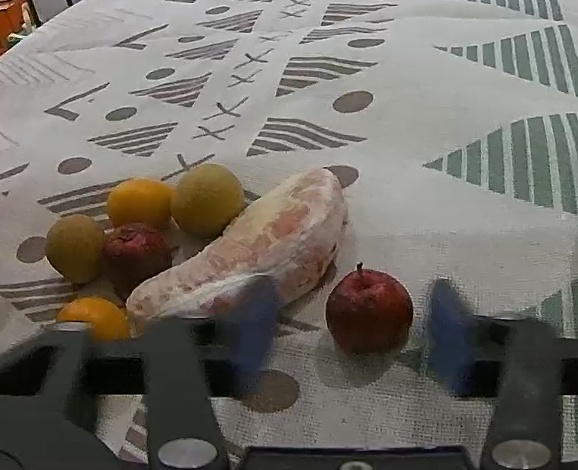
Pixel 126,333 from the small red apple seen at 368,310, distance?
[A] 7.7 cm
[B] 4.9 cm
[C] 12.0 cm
[A] 7.7 cm
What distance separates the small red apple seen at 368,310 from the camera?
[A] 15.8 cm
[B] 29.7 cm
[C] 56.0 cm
[A] 15.8 cm
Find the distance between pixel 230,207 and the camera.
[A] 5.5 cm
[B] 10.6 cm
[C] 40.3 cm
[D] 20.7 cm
[D] 20.7 cm
